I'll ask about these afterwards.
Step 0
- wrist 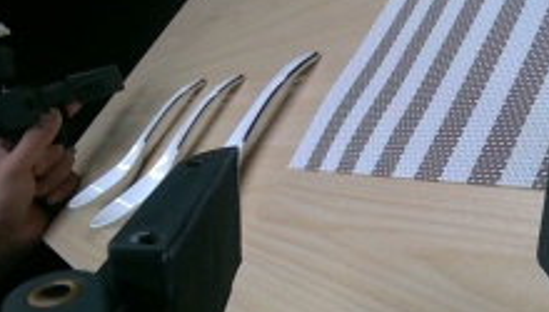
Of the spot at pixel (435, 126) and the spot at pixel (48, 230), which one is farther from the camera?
The spot at pixel (48, 230).

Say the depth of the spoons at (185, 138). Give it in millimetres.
Depth: 352 millimetres.

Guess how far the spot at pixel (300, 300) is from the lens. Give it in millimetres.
Roughly 186 millimetres.

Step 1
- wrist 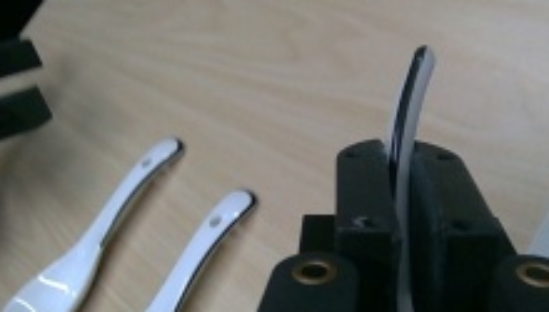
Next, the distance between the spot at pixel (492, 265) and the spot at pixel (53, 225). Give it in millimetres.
Straight line: 327 millimetres.

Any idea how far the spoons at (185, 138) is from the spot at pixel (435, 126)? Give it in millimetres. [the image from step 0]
Roughly 199 millimetres.

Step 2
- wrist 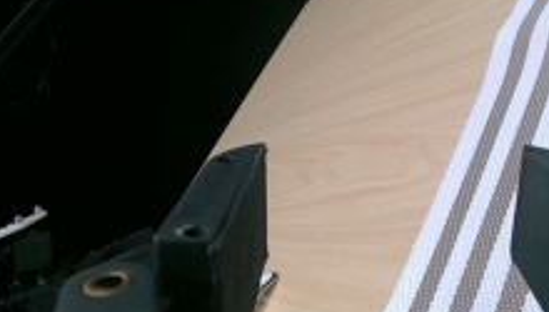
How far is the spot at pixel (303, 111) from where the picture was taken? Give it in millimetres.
I'd estimate 512 millimetres.

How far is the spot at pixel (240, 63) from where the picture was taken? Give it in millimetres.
Close to 1415 millimetres.

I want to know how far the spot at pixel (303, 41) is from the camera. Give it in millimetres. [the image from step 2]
690 millimetres or so.

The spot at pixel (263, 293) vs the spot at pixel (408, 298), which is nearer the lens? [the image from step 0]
The spot at pixel (408, 298).

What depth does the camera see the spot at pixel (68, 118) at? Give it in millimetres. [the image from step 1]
It's roughly 402 millimetres from the lens.

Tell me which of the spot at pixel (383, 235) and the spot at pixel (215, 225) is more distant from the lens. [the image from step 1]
The more distant is the spot at pixel (215, 225).

